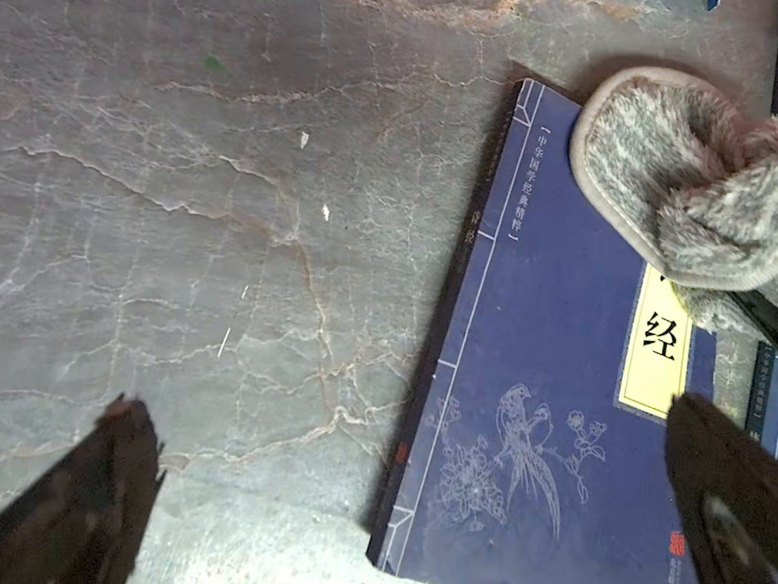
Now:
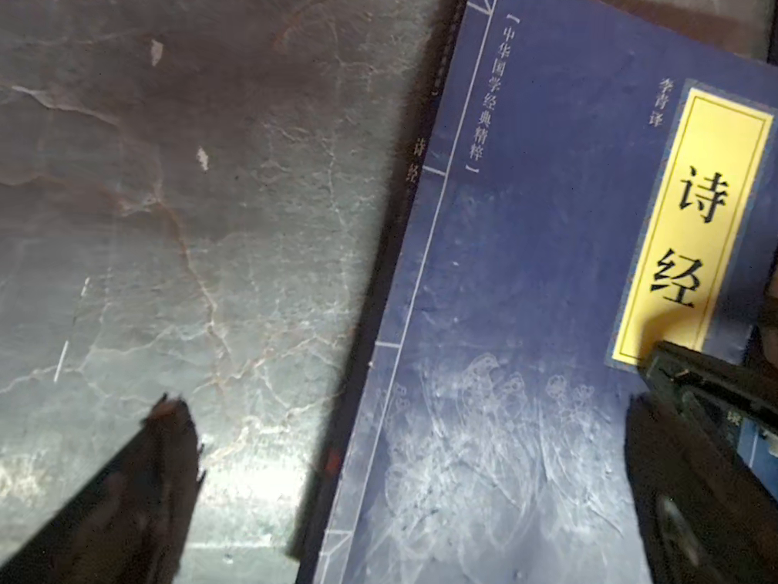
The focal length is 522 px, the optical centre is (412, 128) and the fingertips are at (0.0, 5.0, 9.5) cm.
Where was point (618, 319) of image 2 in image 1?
[621, 367]
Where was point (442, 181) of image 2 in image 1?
[491, 244]
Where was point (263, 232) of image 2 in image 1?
[360, 268]
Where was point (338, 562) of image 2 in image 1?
[401, 534]
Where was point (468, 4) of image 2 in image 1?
[514, 118]
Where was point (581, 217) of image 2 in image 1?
[593, 282]
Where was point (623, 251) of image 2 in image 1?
[623, 311]
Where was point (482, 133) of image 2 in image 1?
[521, 211]
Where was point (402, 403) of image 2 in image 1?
[456, 414]
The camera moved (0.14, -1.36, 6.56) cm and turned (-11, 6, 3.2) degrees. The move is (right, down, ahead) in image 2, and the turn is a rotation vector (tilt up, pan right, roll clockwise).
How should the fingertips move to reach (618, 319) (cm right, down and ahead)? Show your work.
Same point in image 1: (621, 367)
Lens distortion: small
With the camera's turn undone = (621, 367) rotated by (11, -6, -3.2) degrees = (558, 239)
Disparity in y = 239 - 319 = -80 px
Pixels from centre = 239 - 128 = 111 px
Depth = (focal length * move down - pixels from centre * move ahead) / disparity = (522 * (-1.36) - 111 * 6.56) / (-80) = (-709.92 - 728.16) / (-80) = -1438.08 / (-80) = 18.0 cm
Right of the camera ~ 7.1 cm
Down from the camera ~ 6.2 cm
Offset = (right, down, depth) - fingertips = (7.1, 6.2, 18.0) - (0.0, 5.0, 9.5) = (7.1, 1.2, 8.5) cm
Would the fingertips close on that exact spot? no
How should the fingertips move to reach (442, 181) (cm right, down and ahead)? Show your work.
Same point in image 1: (491, 244)
Lens distortion: small, but non-square pixels can throw off triangulation
Depth by eye ~ 16.1 cm
Right of the camera = (x - centre x) * depth / focal length = (442 - 412) * 16.1 / 522 = 0.9 cm
Down from the camera = (y - centre y) * depth / focal length = (181 - 128) * 16.1 / 522 = 1.6 cm
Offset = (right, down, depth) - fingertips = (0.9, 1.6, 16.1) - (0.0, 5.0, 9.5) = (0.9, -3.4, 6.6) cm
Would the fingertips close on that exact spot? no
